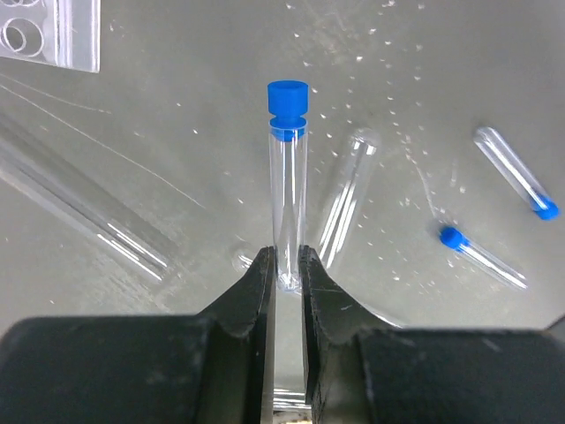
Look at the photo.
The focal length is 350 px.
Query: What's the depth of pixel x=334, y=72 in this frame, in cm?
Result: 19.6 centimetres or so.
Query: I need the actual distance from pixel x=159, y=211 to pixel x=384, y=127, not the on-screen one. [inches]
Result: It comes to 5.7 inches.
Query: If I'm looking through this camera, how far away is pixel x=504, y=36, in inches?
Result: Around 8.0 inches.
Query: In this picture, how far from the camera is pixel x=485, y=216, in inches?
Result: That's 9.5 inches.
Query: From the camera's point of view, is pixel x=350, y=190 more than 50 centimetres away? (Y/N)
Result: N
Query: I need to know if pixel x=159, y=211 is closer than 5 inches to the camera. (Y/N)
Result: N
